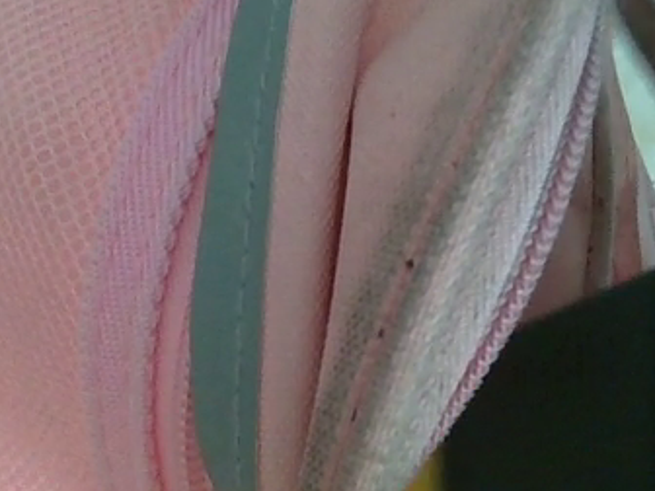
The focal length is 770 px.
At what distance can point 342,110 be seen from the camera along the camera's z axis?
95 mm

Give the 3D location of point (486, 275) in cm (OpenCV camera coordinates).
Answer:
(1.6, 0.3, 7.9)

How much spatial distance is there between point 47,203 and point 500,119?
10.8 centimetres

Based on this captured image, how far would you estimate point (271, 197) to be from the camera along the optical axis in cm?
9.5

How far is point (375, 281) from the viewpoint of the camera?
0.270 ft

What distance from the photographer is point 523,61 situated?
8.1 centimetres

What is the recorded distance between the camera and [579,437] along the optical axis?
103 mm

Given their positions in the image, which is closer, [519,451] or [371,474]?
[371,474]

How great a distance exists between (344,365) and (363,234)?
0.015 meters

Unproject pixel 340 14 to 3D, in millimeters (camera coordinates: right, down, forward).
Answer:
(1, -28, 98)

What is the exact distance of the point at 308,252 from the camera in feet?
0.301

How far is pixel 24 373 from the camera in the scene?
15.6 cm

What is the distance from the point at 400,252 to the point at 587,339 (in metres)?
0.038

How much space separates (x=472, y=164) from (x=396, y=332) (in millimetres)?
19

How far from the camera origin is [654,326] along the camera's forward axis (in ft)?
0.330

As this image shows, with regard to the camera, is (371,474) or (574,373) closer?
(371,474)
